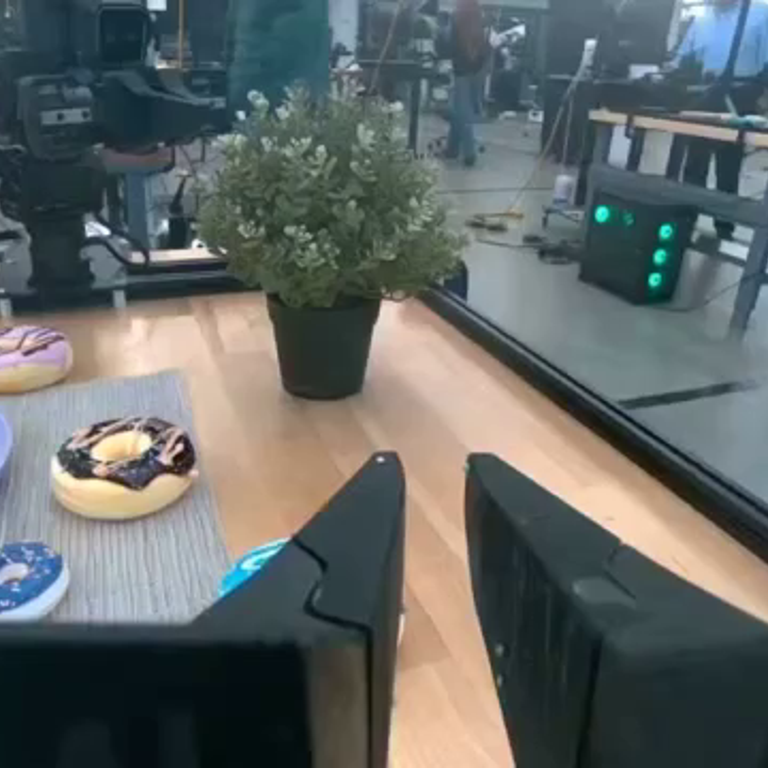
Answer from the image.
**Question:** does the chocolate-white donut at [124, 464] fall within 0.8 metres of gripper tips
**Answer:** yes

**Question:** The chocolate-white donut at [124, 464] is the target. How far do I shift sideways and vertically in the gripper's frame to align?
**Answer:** left: 0.145 metres, then down: 0.122 metres

